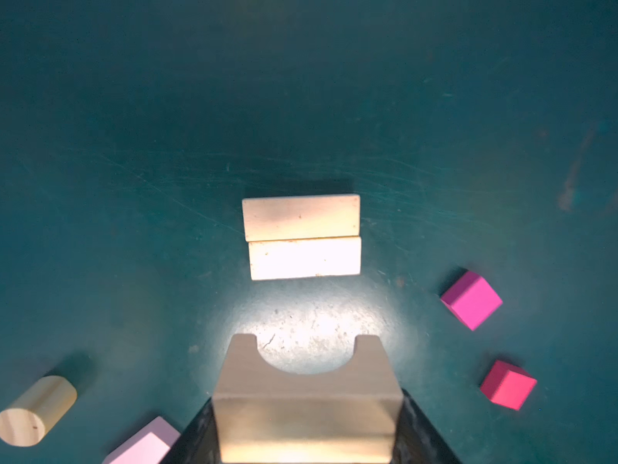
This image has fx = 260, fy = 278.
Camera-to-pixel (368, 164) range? Along the camera's viewing axis, pixel (368, 164) is 17.8 centimetres out.
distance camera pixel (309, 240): From the viewpoint of this photo, pixel (309, 240) is 16.8 centimetres away.
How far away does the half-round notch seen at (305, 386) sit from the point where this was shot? The camera is separated from the half-round notch seen at (305, 386) by 8.0 centimetres.
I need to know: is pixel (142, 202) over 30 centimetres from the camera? No
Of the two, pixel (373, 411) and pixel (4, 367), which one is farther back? Of pixel (373, 411) and pixel (4, 367), the one farther from the camera is pixel (4, 367).
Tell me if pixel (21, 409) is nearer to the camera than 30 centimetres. Yes
